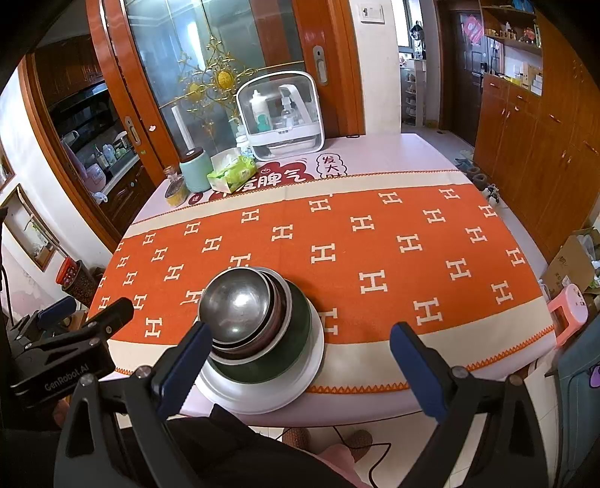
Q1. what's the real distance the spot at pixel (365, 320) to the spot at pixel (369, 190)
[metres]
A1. roughly 0.346 metres

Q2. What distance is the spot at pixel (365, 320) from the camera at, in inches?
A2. roughly 13.4 inches

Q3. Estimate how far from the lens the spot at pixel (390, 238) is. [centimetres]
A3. roughly 43.3 centimetres

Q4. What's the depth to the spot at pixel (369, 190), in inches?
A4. roughly 21.5 inches

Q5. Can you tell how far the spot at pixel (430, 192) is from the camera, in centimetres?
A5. roughly 50.5 centimetres

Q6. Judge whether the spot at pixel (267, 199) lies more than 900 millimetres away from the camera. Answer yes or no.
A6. no

